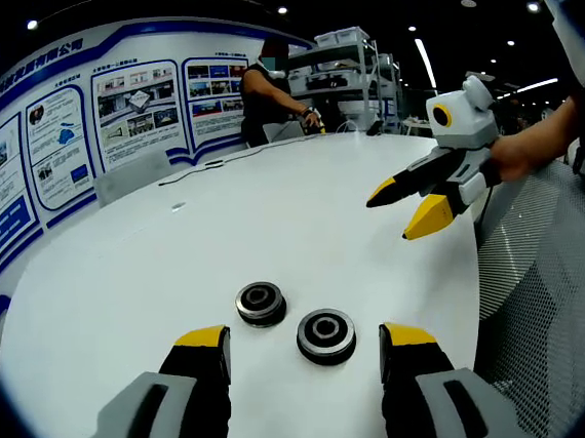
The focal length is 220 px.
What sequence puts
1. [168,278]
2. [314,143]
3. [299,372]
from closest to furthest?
[299,372] < [168,278] < [314,143]

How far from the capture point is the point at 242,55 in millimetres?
2176

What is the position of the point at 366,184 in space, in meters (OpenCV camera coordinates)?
(0.166, -0.079, 0.463)

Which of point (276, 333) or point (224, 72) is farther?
point (224, 72)

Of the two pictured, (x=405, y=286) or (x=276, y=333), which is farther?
(x=405, y=286)

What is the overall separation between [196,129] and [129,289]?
2.33m

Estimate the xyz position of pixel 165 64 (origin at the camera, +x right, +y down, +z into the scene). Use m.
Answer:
(-1.321, -1.603, 1.528)

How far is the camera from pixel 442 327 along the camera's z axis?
13.5cm

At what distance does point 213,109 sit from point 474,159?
2.62 m

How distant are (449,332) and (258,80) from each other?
1.64m

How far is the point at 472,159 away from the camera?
0.517 ft

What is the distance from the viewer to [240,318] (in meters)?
0.18

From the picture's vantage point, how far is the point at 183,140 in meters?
2.03

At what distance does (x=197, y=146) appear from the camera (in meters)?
2.19

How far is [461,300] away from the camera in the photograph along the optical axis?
15.3 centimetres

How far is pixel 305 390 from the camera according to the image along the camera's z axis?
0.379 feet

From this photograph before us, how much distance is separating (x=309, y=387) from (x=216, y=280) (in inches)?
6.35

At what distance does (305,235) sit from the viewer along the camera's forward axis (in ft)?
0.98

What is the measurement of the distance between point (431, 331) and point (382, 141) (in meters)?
1.17

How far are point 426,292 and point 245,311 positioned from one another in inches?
6.68

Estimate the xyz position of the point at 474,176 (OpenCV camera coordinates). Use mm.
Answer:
(163, -40, 142)

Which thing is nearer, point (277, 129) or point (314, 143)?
point (314, 143)

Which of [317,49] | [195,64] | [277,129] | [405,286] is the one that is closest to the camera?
[405,286]
